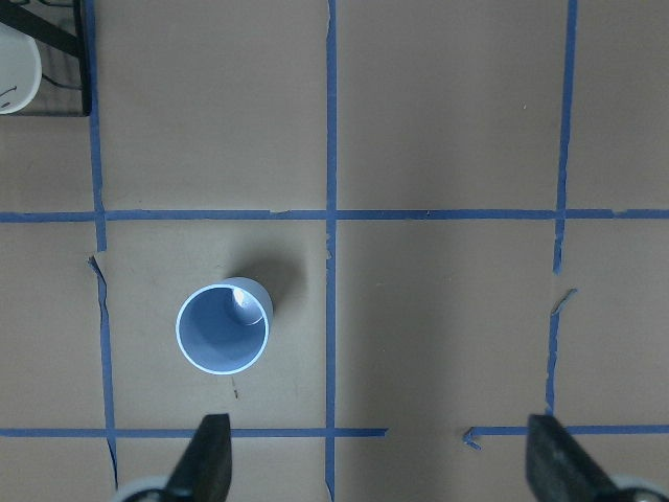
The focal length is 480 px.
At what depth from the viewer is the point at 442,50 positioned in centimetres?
48.7

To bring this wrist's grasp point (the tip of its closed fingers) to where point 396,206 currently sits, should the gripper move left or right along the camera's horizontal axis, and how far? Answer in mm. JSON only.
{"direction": "right", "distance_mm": 48}

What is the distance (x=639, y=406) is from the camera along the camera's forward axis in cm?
53.4

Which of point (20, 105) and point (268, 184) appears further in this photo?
point (268, 184)

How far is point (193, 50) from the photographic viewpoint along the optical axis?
0.485m

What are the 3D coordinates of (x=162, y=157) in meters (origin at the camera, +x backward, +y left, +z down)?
(-0.497, 0.182, -0.095)

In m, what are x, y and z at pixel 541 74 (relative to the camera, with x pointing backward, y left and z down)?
(-0.491, -0.206, -0.178)

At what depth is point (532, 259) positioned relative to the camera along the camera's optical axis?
0.514 meters

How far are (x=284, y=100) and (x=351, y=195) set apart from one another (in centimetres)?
11.7

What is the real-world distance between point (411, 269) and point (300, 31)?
26.7 cm

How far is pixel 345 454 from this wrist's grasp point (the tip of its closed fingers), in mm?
413

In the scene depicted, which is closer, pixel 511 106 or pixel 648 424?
pixel 511 106

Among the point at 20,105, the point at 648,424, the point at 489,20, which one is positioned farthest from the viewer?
the point at 648,424

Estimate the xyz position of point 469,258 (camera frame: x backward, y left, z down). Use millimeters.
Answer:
(-513, -139, 9)

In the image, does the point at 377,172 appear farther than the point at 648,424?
No

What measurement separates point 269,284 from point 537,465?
40.1 cm

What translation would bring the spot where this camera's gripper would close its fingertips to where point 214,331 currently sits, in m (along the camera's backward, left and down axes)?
(-0.330, 0.138, 0.023)

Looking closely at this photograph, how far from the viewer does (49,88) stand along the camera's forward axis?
0.482 metres

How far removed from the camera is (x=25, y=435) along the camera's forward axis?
531mm

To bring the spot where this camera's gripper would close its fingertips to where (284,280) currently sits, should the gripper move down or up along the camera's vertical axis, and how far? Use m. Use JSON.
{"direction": "up", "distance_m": 0.026}

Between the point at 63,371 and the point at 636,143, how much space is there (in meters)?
0.654

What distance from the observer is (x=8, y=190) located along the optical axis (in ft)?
1.637

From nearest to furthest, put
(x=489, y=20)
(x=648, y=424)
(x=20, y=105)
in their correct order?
(x=20, y=105)
(x=489, y=20)
(x=648, y=424)

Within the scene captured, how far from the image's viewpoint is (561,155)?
50.1cm

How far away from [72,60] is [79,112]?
1.98 inches

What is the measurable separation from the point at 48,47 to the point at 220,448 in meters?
0.496

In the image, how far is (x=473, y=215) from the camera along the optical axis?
50.8 centimetres
